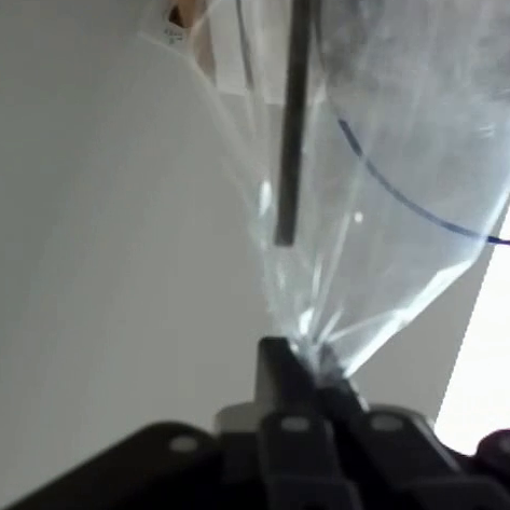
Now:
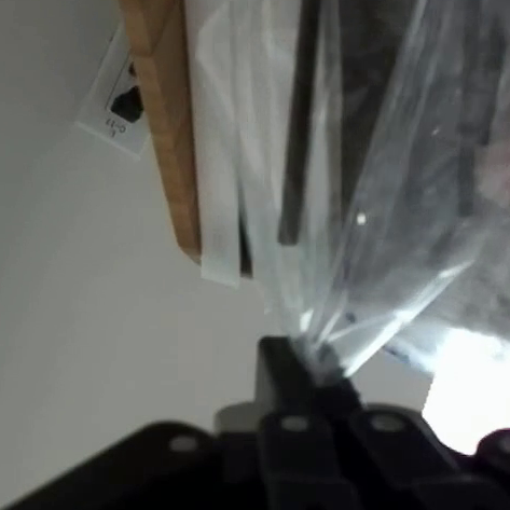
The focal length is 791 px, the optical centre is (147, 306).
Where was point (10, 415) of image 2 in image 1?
[91, 300]
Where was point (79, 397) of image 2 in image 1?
[152, 283]
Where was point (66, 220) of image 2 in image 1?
[133, 124]
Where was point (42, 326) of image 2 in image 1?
[116, 220]
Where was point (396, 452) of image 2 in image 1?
on the gripper
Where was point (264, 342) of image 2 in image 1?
on the gripper
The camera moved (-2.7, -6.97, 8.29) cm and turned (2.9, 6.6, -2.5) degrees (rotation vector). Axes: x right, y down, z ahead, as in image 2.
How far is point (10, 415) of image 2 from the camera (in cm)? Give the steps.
Match in image 1: (91, 300)
Lens distortion: small
Without the rotation = (91, 300) rotated by (-2.9, -6.6, 2.5) degrees = (-2, 336)
Disparity in y = 336 - 415 = -79 px
Pixels from centre = 336 - 306 = 30 px
Depth = (focal length · move down - pixels from centre · move ahead) / disparity = (791 · (-6.97) - 30 · 8.29) / (-79) = (-5513.27 - 248.7) / (-79) = -5761.97 / (-79) = 72.9 cm
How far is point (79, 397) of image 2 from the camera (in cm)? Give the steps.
Match in image 1: (152, 283)
Lens distortion: small
Without the rotation = (152, 283) rotated by (-2.9, -6.6, 2.5) degrees = (61, 321)
Disparity in y = 321 - 397 = -76 px
Pixels from centre = 321 - 306 = 15 px
Depth = (focal length · move down - pixels from centre · move ahead) / disparity = (791 · (-6.97) - 15 · 8.29) / (-76) = (-5513.27 - 124.35) / (-76) = -5637.62 / (-76) = 74.2 cm
